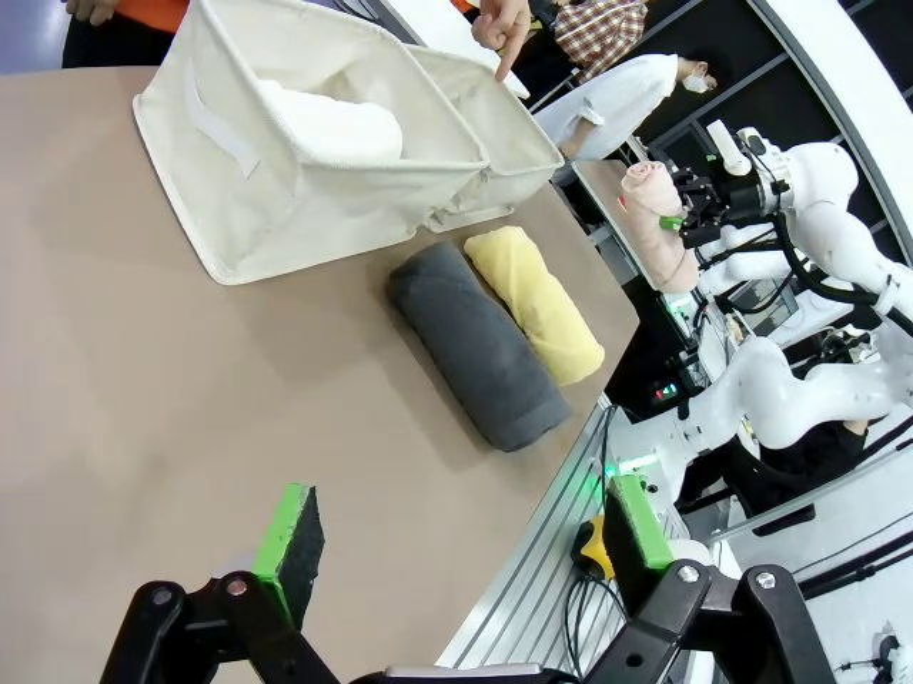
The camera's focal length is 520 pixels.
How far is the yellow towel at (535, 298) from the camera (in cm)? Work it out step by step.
True size: about 21.4 cm
Edge pixels: (489, 233), (589, 374)
Size in pixels = sqrt((589 - 489)^2 + (374 - 233)^2) = 173 px
Depth = focal length * true size / size in pixels = 520 * 21.4 / 173 = 64.3 cm
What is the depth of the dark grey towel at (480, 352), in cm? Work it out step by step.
True size: about 20.5 cm
Edge pixels: (415, 255), (538, 438)
Size in pixels = sqrt((538 - 415)^2 + (438 - 255)^2) = 220 px
Depth = focal length * true size / size in pixels = 520 * 20.5 / 220 = 48.5 cm
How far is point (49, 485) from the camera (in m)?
0.22
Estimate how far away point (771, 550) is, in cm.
229.9
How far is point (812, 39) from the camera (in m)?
2.74
